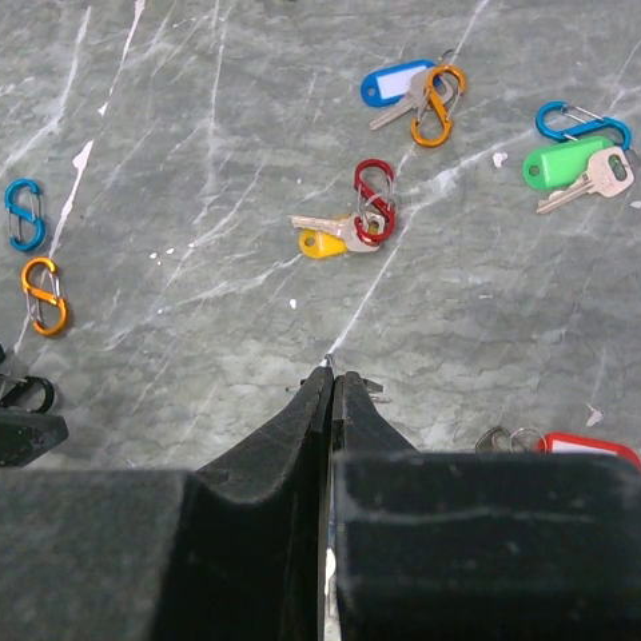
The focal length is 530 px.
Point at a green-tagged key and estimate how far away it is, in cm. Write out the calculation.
Pixel: (553, 166)
Opposite edges: (564, 143), (574, 181)
Size in the image = sqrt((574 - 564)**2 + (181 - 143)**2) = 39 px
True size ~ 2.1 cm
Depth = focal length * true size / size in the image = 530 * 2.1 / 39 = 28.5 cm
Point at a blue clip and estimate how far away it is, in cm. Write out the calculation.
Pixel: (601, 123)
Opposite edges: (535, 118), (631, 131)
Size in the image = sqrt((631 - 535)**2 + (131 - 118)**2) = 97 px
True size ~ 5.0 cm
Depth = focal length * true size / size in the image = 530 * 5.0 / 97 = 27.3 cm
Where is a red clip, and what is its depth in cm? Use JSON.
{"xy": [383, 206], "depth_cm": 29.0}
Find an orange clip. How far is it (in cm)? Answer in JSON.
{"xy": [55, 299], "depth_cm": 31.0}
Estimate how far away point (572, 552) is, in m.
0.030
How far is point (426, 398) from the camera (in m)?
0.268
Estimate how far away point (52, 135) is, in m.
0.348
